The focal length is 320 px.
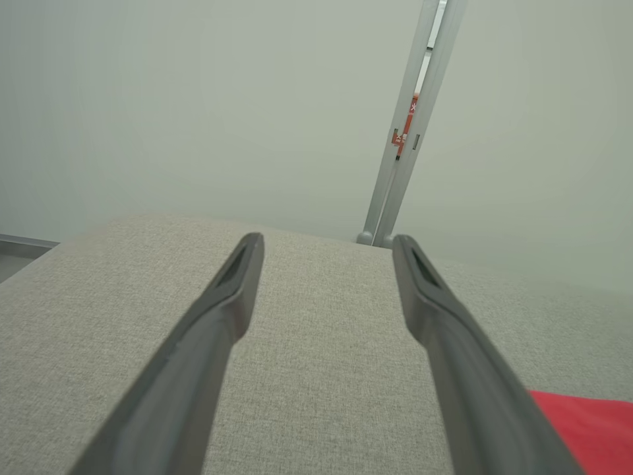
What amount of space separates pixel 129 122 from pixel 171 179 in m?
0.152

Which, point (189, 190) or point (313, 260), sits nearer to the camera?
point (313, 260)

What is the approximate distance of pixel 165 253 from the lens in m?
0.393

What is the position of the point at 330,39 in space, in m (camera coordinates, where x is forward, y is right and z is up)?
(0.638, 0.028, 0.407)

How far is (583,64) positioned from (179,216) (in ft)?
2.831

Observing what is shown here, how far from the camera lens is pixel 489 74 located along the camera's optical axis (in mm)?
660

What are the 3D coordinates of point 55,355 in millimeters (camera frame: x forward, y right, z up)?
(252, -208, -94)

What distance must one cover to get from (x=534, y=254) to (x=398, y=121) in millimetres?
531

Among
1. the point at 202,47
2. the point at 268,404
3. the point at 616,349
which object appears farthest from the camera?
the point at 202,47

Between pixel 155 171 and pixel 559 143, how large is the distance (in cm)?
95.5

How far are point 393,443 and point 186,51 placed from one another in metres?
0.750

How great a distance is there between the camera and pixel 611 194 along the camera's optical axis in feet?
2.565

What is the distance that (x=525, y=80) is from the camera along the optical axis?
66.4cm

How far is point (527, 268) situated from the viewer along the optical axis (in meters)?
0.881

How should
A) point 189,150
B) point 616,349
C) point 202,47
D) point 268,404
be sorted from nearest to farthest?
1. point 268,404
2. point 616,349
3. point 202,47
4. point 189,150

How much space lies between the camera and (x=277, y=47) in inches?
25.32

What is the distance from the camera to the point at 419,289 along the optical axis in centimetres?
8.4

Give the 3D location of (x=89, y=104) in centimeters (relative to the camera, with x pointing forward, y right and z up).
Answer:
(69.0, -50.5, 29.6)

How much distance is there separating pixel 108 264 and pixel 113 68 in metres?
0.528

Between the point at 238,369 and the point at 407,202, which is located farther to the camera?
the point at 407,202

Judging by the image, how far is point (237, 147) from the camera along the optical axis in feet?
2.424

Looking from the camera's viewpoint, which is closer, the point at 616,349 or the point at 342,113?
the point at 616,349

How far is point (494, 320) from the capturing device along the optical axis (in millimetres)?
375
